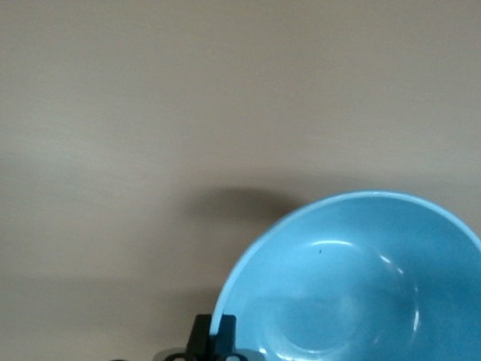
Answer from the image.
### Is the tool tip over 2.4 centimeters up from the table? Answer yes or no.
yes

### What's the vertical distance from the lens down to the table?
The camera is at 20.9 centimeters.

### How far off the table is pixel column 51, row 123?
Its height is 0.0 centimeters.

